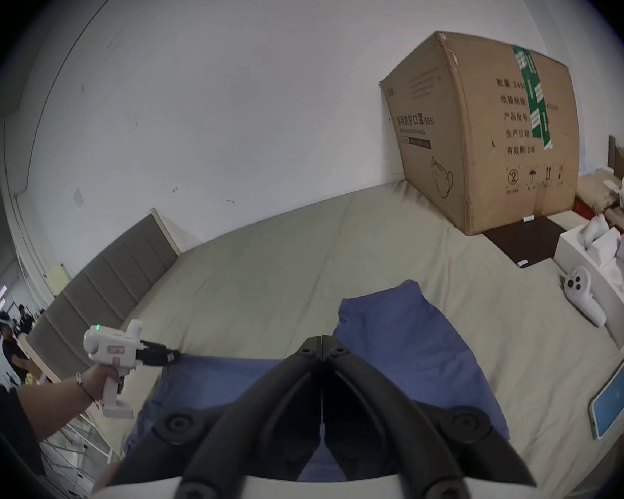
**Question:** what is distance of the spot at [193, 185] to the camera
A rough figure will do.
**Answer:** 105 centimetres

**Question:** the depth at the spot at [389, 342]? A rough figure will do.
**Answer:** 29 centimetres

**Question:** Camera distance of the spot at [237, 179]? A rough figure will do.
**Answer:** 102 centimetres

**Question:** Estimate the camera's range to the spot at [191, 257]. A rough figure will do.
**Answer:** 108 centimetres

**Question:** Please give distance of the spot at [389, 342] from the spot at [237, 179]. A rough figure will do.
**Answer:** 103 centimetres

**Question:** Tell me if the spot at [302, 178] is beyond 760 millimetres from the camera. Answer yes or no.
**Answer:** yes

